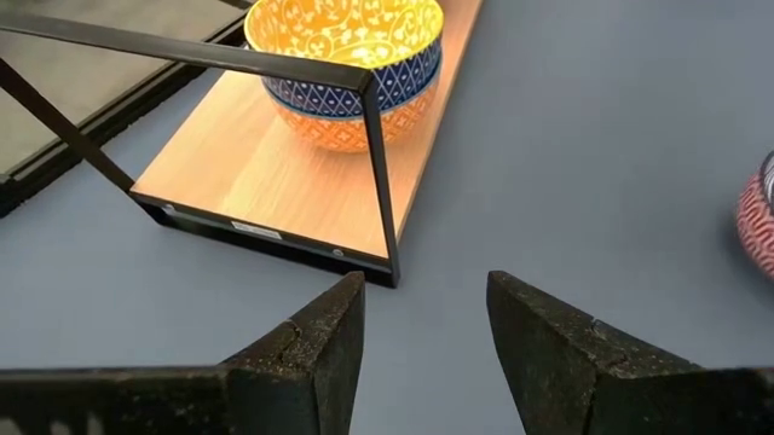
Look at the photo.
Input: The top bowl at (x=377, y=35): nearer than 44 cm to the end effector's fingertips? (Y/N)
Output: Y
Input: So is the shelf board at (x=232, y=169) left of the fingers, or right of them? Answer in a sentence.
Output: I'm going with left.
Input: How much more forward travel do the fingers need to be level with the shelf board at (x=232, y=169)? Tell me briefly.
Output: 18.3 cm more.
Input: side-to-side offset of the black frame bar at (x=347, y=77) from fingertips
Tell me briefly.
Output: Close to 2.4 cm to the left.
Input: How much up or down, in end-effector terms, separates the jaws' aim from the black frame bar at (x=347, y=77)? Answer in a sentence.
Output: Jog 5.6 cm up.
